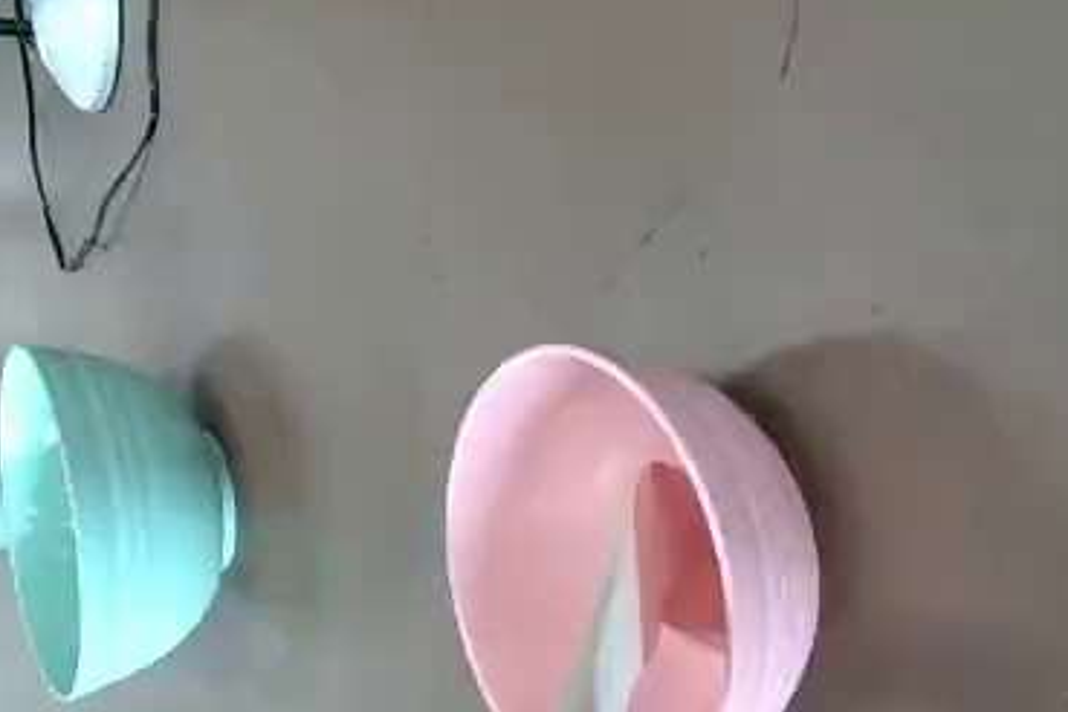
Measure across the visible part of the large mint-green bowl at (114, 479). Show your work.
True size ≈ 16.5 cm
Edge pixels: (99, 360), (141, 667)
Size in the image = sqrt((141 - 99)^2 + (667 - 360)^2) = 310 px
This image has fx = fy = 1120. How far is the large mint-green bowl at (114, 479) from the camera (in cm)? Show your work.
Depth = focal length * true size / size in the image = 1120 * 16.5 / 310 = 59.6 cm
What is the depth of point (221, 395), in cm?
64.4
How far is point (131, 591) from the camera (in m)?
0.567
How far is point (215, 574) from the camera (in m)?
0.624
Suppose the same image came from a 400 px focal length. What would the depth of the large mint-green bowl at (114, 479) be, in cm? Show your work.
Depth = focal length * true size / size in the image = 400 * 16.5 / 310 = 21.3 cm
